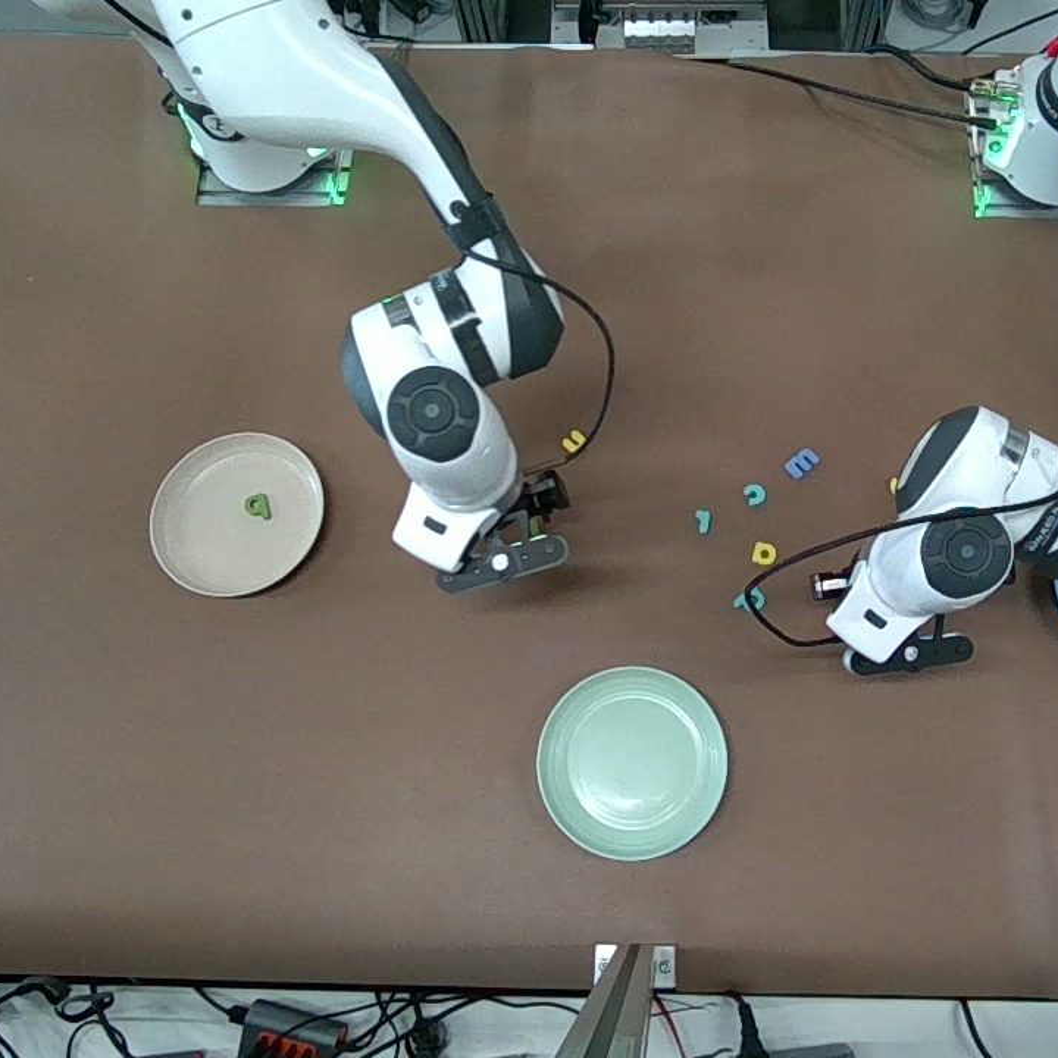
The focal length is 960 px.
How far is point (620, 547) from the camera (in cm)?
111.3
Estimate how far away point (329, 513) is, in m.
1.119
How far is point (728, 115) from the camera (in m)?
1.295
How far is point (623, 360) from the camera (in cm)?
119.1
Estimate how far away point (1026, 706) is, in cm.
104.6
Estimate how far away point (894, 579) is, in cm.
78.1
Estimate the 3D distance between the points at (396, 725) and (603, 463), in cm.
38.0
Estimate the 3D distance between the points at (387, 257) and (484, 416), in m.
0.629
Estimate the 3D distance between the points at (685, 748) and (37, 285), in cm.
100.6
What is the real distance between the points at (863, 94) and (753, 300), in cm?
36.8
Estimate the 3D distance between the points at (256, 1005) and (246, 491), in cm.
55.0
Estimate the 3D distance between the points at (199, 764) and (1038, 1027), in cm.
90.6
